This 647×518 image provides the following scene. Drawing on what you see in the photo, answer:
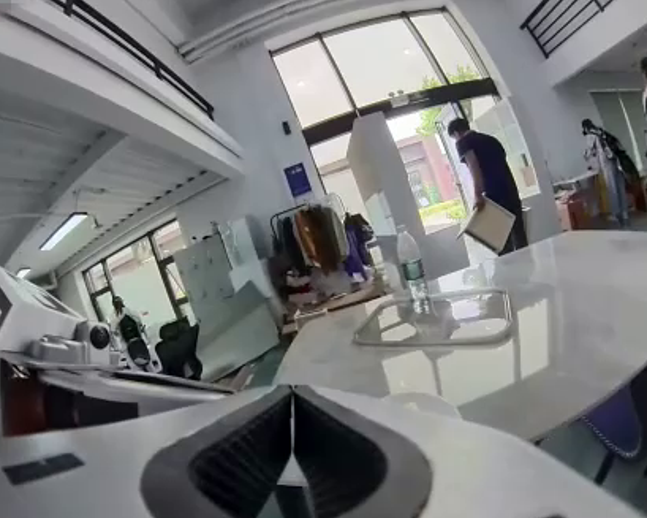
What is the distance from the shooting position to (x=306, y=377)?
0.485m

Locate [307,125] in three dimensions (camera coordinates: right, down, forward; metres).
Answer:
(-0.214, -2.109, 3.516)

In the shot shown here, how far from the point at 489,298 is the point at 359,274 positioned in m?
2.629

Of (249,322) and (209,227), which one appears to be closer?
(249,322)

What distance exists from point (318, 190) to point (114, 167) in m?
2.662

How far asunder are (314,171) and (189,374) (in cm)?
304.7

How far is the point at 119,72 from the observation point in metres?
1.057

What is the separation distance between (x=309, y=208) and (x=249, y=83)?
2.421m

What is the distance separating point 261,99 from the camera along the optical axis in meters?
3.314

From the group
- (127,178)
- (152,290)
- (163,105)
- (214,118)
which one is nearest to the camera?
(163,105)

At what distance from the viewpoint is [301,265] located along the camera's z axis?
10.050 feet

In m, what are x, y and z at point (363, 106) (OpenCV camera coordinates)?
(0.669, -2.395, 3.445)

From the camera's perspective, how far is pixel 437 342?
18.16 inches

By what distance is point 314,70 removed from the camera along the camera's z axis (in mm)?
3448

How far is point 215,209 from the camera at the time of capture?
345.9 cm

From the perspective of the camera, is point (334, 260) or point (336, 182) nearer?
point (334, 260)

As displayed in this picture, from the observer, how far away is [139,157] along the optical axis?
2173 mm

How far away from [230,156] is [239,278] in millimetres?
1721

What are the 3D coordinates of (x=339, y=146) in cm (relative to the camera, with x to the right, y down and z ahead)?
(27.6, -178.3, 362.6)

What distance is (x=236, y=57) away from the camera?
10.628ft

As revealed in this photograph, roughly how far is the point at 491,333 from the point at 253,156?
3702 mm

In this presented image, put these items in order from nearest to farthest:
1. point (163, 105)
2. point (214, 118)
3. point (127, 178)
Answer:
point (163, 105)
point (127, 178)
point (214, 118)

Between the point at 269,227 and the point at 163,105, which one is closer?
the point at 163,105
